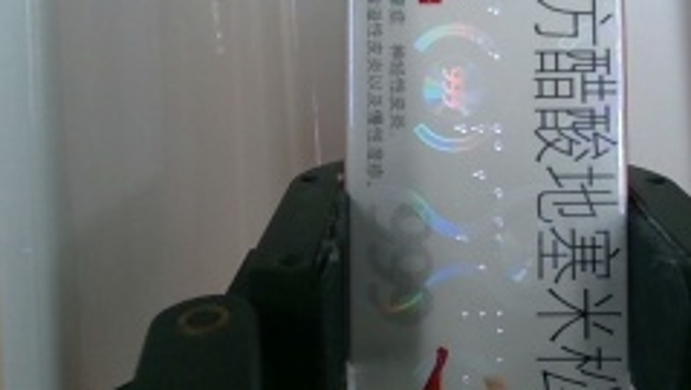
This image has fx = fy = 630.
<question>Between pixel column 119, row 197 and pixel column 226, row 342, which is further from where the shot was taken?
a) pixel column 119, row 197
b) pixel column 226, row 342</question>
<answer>a</answer>
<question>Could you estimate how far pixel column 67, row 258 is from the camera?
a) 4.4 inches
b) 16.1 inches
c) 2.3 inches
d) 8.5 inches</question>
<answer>d</answer>
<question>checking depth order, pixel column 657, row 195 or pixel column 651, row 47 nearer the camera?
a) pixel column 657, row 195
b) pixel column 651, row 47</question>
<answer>a</answer>
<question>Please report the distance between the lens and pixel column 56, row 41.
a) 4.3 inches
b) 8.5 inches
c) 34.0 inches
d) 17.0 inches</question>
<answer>b</answer>
